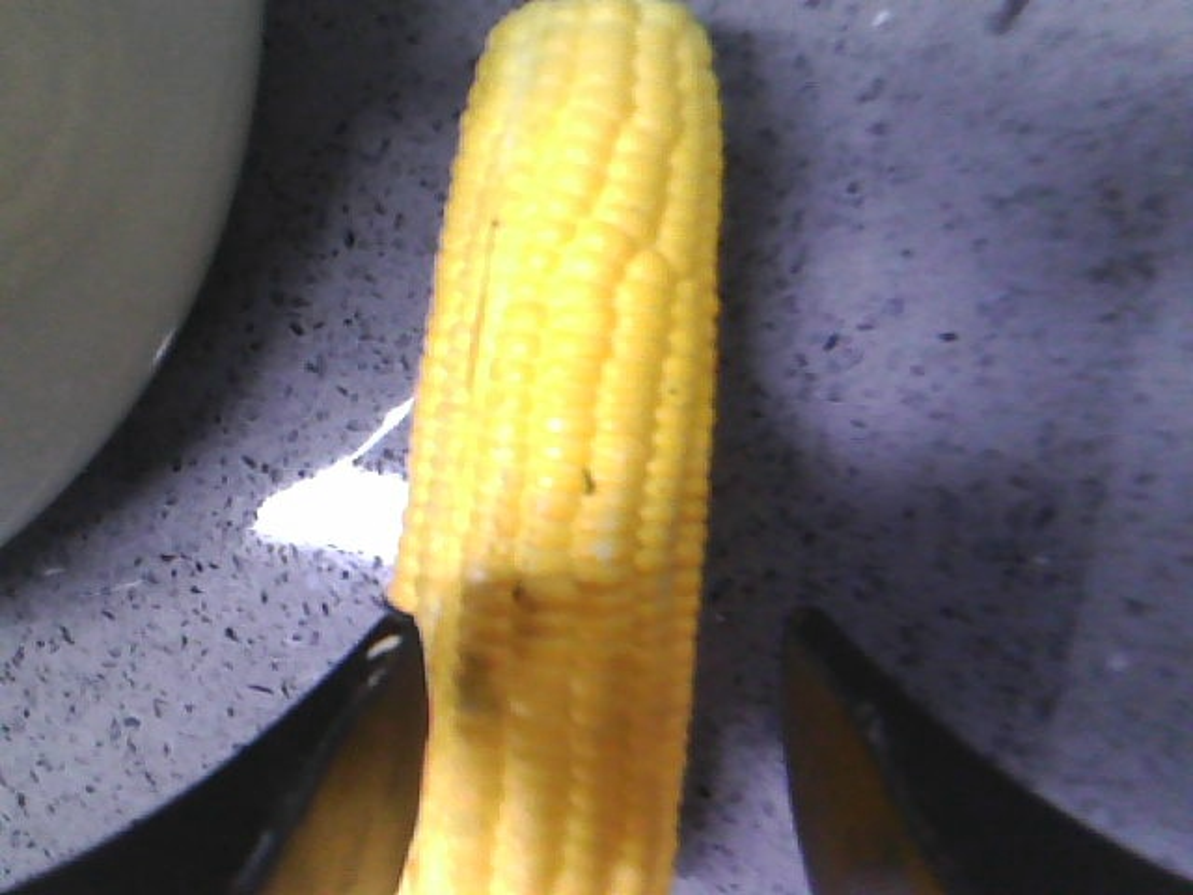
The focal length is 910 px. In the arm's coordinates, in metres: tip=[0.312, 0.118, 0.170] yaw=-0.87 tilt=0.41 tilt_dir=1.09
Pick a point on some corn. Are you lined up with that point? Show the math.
Corn: at (552, 550)
Where the gripper would land: (618, 660)
Gap right in the picture: about -0.008 m
Gap up in the picture: about 0.016 m
Picture right, in the arm's axes = (cos(yaw), sin(yaw)) = (cos(-0.87), sin(-0.87)) = (0.645, -0.764)
Picture up, in the arm's axes = (-sin(yaw), cos(yaw)) = (0.764, 0.645)
Move = gap right * picture right + gap up * picture up = -0.008 * (0.645, -0.764) + 0.016 * (0.764, 0.645) = (0.007, 0.016) m
Goal = tip + move = (0.312, 0.118) + (0.007, 0.016) = (0.319, 0.134) m
Distance to move = sqrt(0.007^2 + 0.016^2) = 0.017 m
Lined up (within 0.02 m)? 0.017 < 0.02, so yes
